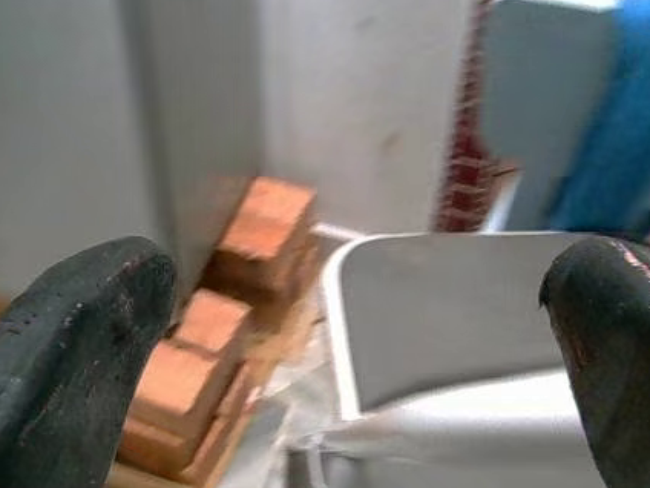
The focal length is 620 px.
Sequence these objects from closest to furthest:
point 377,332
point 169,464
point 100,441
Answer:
point 100,441 → point 377,332 → point 169,464

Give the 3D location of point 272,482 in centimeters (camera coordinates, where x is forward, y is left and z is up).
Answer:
(83.4, 7.1, -32.3)

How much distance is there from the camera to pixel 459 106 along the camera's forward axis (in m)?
0.882

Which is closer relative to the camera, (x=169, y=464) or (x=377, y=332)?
(x=377, y=332)

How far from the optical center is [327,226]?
1.095 m

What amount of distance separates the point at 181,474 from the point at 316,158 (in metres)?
0.521

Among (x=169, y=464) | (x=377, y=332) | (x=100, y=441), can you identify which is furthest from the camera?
(x=169, y=464)

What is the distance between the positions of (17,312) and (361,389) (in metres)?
0.408

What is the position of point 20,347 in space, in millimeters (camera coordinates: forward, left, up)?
(64, 32, -11)

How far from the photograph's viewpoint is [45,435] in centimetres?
6.2

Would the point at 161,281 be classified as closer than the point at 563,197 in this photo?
Yes

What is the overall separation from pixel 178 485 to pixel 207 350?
175 mm

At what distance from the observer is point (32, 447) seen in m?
0.060

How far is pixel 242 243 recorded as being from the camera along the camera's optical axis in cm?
89.3

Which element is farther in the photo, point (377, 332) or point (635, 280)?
point (377, 332)

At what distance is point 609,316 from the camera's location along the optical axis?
8.3 centimetres

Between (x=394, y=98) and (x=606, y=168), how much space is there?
0.401 meters

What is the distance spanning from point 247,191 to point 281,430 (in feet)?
1.180

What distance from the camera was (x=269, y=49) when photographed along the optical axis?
91.8 cm

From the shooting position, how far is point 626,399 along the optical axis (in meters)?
0.080

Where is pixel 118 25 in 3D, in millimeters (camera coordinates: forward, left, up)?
(515, 173, 183)

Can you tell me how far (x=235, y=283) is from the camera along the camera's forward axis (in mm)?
927

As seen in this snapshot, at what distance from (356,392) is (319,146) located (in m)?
0.605
